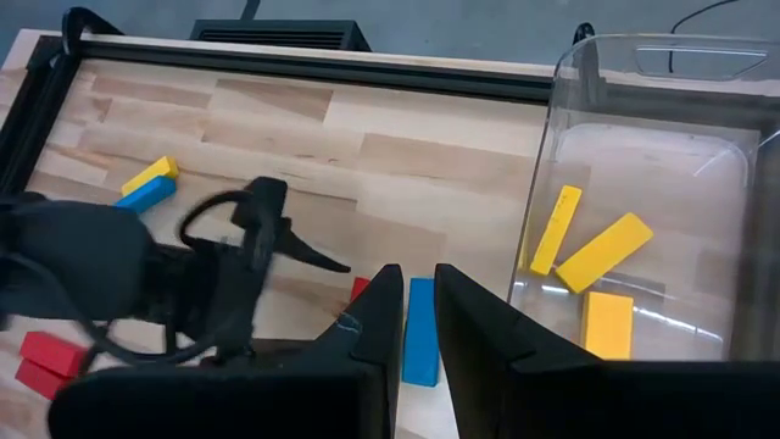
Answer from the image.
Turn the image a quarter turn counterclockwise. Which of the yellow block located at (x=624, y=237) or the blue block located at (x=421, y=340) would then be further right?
the blue block
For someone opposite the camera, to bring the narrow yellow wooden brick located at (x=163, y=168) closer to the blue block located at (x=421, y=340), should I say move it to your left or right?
left
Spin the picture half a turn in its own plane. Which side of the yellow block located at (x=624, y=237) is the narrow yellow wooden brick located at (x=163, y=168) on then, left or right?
right
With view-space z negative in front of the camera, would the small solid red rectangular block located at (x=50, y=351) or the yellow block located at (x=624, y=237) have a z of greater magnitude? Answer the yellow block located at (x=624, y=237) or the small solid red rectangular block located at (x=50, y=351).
the small solid red rectangular block
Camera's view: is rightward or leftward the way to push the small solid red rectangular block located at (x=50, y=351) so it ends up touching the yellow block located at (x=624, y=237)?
rightward
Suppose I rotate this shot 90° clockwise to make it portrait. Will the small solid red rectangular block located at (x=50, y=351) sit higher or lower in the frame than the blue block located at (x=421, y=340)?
higher
